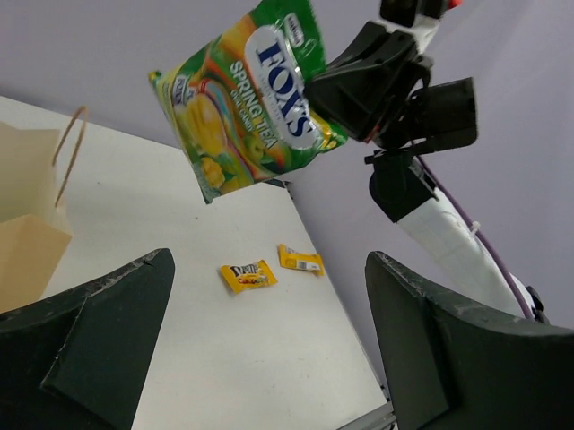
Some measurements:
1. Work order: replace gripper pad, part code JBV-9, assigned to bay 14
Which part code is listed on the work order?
The part code listed is JBV-9.
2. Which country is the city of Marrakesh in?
Morocco
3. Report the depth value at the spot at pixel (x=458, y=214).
16.3 inches.
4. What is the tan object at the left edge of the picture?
An open cardboard box
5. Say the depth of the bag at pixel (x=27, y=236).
12.3 inches.
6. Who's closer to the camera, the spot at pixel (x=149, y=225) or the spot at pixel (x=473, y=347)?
The spot at pixel (x=473, y=347).
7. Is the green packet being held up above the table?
Yes, a robot arm is holding it up above the table.
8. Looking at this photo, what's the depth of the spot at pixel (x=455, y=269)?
16.4 inches.
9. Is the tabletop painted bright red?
No, it's white.
